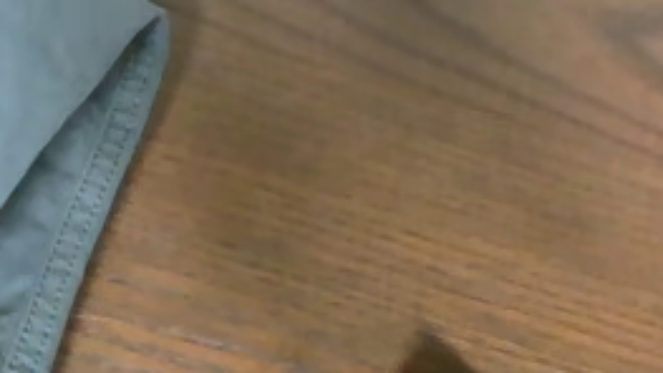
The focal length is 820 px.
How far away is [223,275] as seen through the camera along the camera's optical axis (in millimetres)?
308

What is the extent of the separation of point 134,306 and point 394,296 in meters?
0.098

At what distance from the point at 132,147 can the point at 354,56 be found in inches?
4.09

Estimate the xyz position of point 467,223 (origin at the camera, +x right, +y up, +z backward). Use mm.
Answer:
(55, -15, -331)

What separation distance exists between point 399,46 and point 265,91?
6.1 centimetres

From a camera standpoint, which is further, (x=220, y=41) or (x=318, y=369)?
(x=220, y=41)

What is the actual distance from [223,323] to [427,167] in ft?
0.339

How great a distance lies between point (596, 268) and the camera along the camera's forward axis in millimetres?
335

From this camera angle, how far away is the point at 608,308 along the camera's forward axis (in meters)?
0.331

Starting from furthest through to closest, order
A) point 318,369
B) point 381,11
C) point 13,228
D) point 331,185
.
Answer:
point 381,11
point 331,185
point 318,369
point 13,228

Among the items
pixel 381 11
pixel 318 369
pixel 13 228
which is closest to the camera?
pixel 13 228

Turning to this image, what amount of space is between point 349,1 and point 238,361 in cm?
15.6

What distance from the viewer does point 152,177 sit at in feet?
1.031

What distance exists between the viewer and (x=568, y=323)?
32.6 centimetres

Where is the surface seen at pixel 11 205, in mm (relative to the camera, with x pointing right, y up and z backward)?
(-106, -7, -275)

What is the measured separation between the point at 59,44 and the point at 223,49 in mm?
88

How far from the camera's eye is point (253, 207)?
1.043 ft

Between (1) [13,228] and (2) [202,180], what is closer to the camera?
(1) [13,228]

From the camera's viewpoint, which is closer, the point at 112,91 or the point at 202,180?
the point at 112,91

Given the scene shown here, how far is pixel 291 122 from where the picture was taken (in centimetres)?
33.0

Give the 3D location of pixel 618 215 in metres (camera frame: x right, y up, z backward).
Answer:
(0.122, -0.012, -0.343)

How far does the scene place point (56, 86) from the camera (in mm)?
252

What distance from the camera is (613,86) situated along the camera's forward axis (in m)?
0.360
